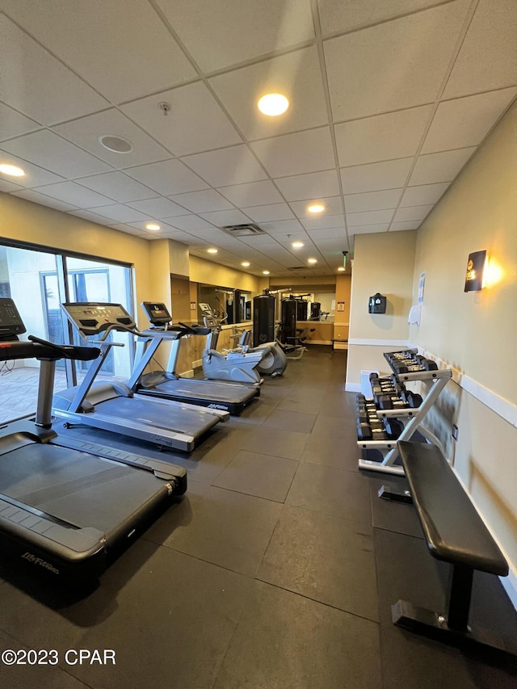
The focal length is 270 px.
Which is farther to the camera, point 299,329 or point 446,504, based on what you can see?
point 299,329

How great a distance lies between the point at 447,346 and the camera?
2549 mm

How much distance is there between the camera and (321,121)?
5.94 feet

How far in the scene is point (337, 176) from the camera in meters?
2.61

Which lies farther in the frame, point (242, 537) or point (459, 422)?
point (459, 422)

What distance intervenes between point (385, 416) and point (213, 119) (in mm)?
2748

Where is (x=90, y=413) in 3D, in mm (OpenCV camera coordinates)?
(-1945, 797, 3146)

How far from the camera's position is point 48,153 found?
2.25 metres

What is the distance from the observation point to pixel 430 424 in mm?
2951

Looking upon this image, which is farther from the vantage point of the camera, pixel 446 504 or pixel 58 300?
pixel 58 300

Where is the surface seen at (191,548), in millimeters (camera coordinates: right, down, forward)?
(-414, 1249, 1663)

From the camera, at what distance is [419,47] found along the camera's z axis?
4.20 ft

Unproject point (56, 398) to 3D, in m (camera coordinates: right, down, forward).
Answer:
(-2.49, 0.67, 3.34)

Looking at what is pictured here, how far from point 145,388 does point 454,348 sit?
404cm

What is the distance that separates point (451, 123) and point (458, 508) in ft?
7.69

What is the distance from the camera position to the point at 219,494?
7.01 ft

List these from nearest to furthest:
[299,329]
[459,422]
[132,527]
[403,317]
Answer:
[132,527] < [459,422] < [403,317] < [299,329]

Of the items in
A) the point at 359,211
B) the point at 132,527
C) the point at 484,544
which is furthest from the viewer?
the point at 359,211

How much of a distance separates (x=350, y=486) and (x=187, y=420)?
6.04 feet

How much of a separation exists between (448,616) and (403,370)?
1.60m

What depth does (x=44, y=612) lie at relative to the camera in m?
1.30

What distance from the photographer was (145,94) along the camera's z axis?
5.26 feet

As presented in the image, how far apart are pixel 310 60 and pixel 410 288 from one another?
3724 millimetres
